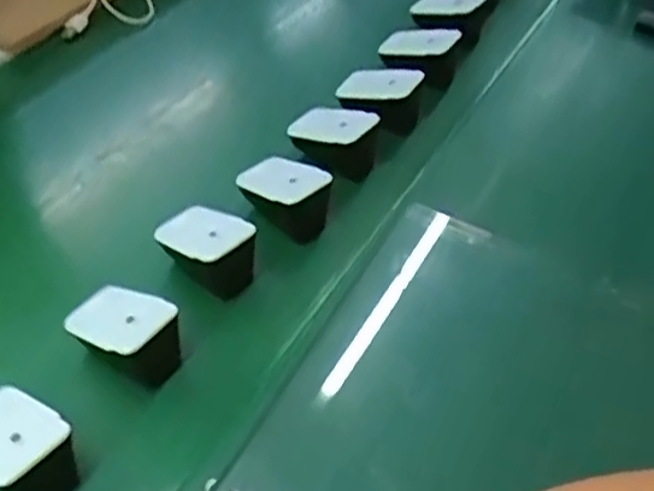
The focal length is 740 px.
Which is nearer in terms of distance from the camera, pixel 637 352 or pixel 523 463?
pixel 637 352

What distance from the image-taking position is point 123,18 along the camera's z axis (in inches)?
29.06

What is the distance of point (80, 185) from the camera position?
2.851 ft

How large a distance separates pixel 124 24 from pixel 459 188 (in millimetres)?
399

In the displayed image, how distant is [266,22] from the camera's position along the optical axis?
2.09 m

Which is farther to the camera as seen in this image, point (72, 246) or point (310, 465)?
point (72, 246)

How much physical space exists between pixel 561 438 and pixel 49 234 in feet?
1.98

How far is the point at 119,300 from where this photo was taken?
1.497 ft

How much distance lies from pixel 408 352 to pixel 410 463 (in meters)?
0.14

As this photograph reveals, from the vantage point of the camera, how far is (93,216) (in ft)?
2.90

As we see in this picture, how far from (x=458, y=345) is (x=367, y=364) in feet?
0.32

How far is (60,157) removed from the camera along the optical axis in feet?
2.75

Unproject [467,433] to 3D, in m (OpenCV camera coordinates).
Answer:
(0.130, 0.174, 0.690)

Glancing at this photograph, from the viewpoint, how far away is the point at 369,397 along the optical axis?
71.1 centimetres

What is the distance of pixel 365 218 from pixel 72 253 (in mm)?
474

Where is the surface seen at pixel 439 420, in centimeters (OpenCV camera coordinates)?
(10.4, 16.3, 69.2)

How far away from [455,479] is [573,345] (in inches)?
8.80

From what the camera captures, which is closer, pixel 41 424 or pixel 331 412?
pixel 41 424

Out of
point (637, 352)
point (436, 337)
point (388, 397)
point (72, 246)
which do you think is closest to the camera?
point (637, 352)

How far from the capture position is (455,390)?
66.5cm

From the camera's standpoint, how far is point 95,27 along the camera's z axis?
74.0cm

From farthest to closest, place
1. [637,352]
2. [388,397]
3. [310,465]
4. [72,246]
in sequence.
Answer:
[72,246] → [310,465] → [388,397] → [637,352]

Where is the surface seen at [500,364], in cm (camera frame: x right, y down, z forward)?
(14.5, 9.9, 62.3)
